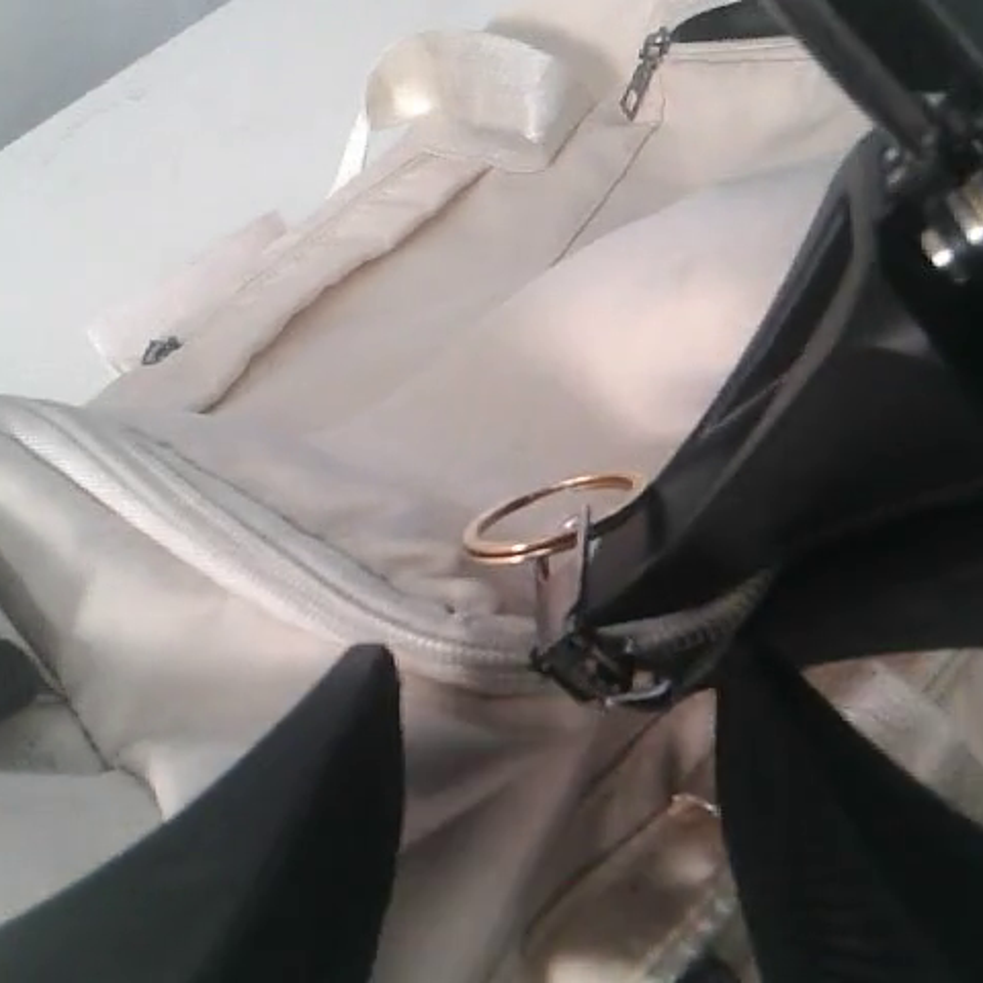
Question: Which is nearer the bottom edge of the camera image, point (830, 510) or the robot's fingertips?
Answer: the robot's fingertips

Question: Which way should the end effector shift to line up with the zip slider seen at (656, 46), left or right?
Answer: right

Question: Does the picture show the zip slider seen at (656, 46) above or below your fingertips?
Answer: above

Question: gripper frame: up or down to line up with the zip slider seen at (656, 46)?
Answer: up

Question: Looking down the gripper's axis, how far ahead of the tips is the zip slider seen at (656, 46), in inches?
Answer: 13.3in

